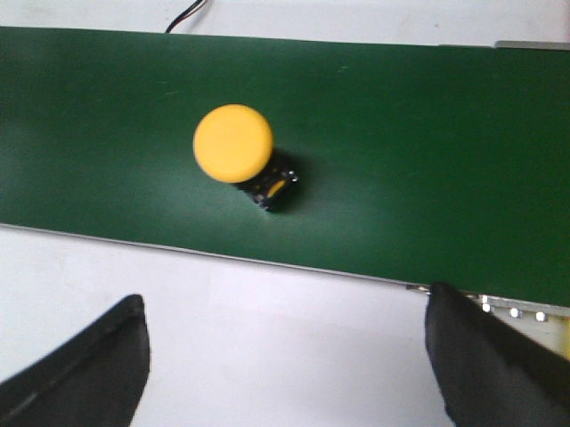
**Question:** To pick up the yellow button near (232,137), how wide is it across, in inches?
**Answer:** Approximately 1.4 in.

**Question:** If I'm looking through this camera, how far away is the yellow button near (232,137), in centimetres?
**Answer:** That's 19.6 cm.

